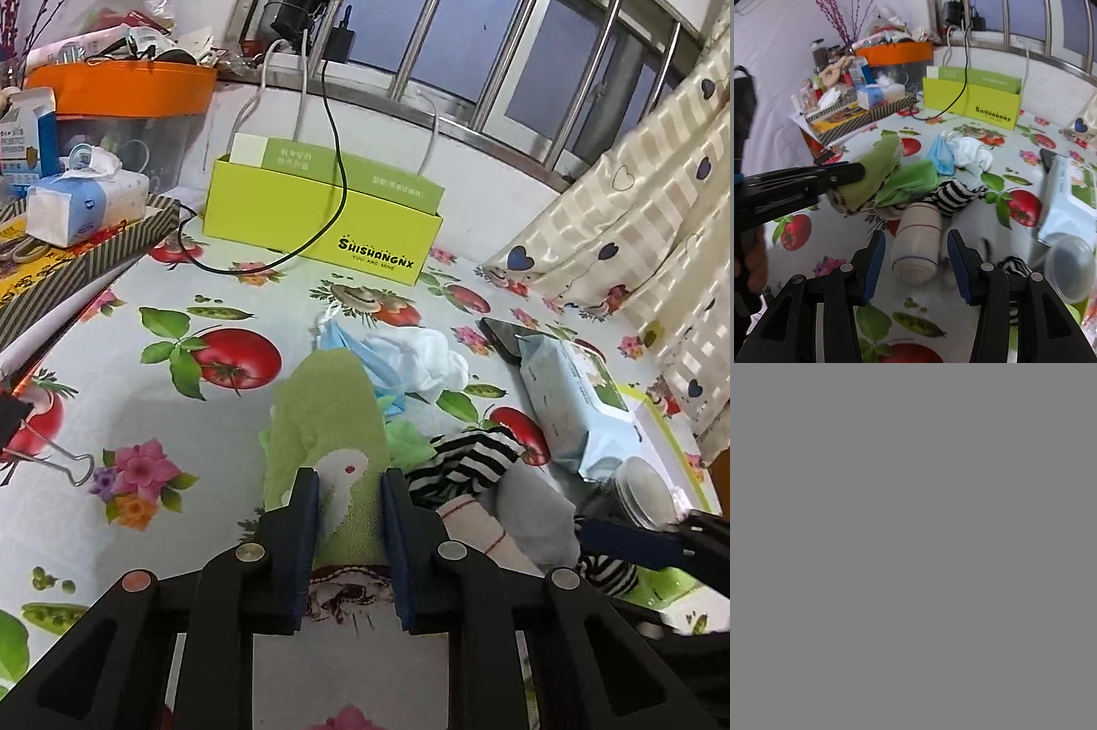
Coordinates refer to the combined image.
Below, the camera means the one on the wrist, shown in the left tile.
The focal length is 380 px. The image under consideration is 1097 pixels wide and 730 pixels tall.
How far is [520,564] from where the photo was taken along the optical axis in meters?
0.150

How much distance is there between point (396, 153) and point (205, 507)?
560 mm

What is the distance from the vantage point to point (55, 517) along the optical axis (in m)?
0.129

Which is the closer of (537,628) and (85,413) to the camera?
(537,628)

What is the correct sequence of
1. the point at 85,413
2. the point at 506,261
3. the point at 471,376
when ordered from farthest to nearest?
the point at 506,261 > the point at 471,376 > the point at 85,413

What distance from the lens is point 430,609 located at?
62mm

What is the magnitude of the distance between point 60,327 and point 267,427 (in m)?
0.210

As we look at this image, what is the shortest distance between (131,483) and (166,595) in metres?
0.131

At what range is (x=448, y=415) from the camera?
29.5 centimetres

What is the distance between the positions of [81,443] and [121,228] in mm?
272

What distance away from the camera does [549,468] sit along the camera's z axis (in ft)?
0.938

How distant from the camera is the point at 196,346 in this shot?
259 mm

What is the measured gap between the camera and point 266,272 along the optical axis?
0.376 metres

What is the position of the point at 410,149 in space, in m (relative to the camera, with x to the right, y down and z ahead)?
(0.076, -0.343, 0.524)

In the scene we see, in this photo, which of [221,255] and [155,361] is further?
[221,255]

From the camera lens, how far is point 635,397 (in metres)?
0.425

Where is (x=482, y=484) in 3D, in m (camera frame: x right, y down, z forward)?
(0.067, 0.066, 0.196)
